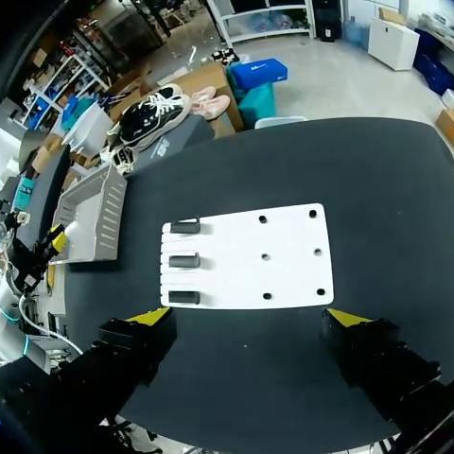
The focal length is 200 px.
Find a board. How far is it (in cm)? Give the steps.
Pixel: (245, 255)
Opposite edges: (240, 212), (248, 308)
Size in the image = √((248 − 240)² + (308 − 212)²) = 96 px
True size ≈ 15.9 cm
Distance from the camera = focal length × true size ÷ size in the image = 200 × 15.9 ÷ 96 = 33.1 cm
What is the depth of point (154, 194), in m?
0.412
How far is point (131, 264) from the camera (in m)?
0.384
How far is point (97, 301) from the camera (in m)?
0.392
